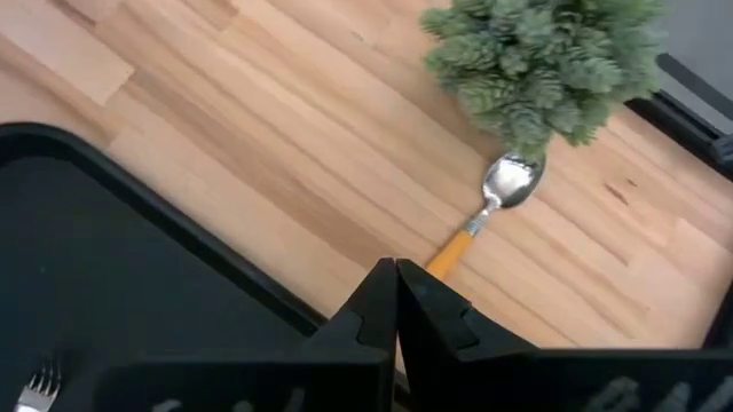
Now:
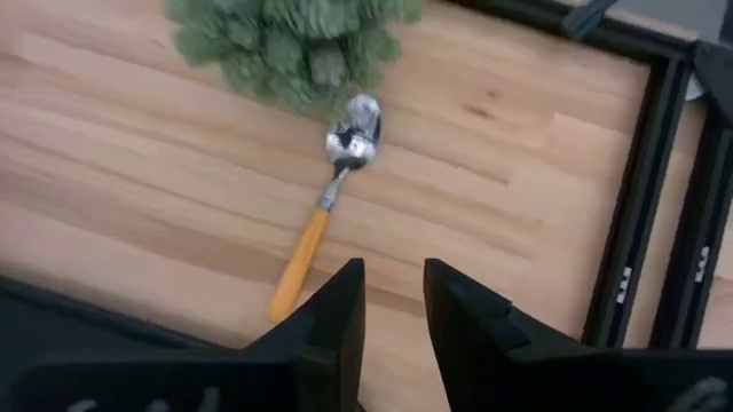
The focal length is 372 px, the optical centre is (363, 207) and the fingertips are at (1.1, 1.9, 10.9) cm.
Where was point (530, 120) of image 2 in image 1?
[658, 217]
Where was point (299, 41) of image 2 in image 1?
[562, 86]
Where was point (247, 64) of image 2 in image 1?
[503, 87]
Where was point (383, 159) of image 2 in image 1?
[527, 207]
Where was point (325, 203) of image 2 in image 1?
[471, 230]
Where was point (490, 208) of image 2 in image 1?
[607, 282]
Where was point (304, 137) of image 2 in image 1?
[464, 165]
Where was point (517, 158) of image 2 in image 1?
[640, 246]
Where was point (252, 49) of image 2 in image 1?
[514, 77]
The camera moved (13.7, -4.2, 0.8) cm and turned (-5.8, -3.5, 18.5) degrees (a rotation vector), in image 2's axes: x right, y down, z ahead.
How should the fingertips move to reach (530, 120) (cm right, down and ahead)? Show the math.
Match in image 1: (658, 217)
Lens distortion: small
Without the rotation = (658, 217) rotated by (5.8, 3.5, -18.5) degrees = (682, 75)
Shift in x = 682 - 530 = 152 px
Pixels from centre = 682 - 363 = 319 px
Depth = (focal length * move right - pixels from centre * move ahead) / shift = (372 * 13.7 - 319 * 0.8) / 152 = (5096.4 - 255.2) / 152 = 4841.2 / 152 = 31.8 cm
Right of the camera = (x - centre x) * depth / focal length = (530 - 363) * 31.8 / 372 = 14.3 cm
Down from the camera = (y - centre y) * depth / focal length = (120 - 207) * 31.8 / 372 = -7.4 cm
Offset = (right, down, depth) - fingertips = (14.3, -7.4, 31.8) - (1.1, 1.9, 10.9) = (13.2, -9.3, 20.9) cm
Between the fingers? no
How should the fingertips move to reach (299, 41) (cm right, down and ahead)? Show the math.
Match in image 1: (562, 86)
Lens distortion: small
Without the rotation = (562, 86) rotated by (5.8, 3.5, -18.5) degrees = (543, -28)
Shift in x = 543 - 299 = 244 px
Pixels from centre = 543 - 363 = 180 px
Depth = (focal length * move right - pixels from centre * move ahead) / shift = (372 * 13.7 - 180 * 0.8) / 244 = (5096.4 - 144) / 244 = 4952.4 / 244 = 20.3 cm
Right of the camera = (x - centre x) * depth / focal length = (299 - 363) * 20.3 / 372 = -3.5 cm
Down from the camera = (y - centre y) * depth / focal length = (41 - 207) * 20.3 / 372 = -9.1 cm
Offset = (right, down, depth) - fingertips = (-3.5, -9.1, 20.3) - (1.1, 1.9, 10.9) = (-4.6, -11.0, 9.4) cm
Between the fingers? no
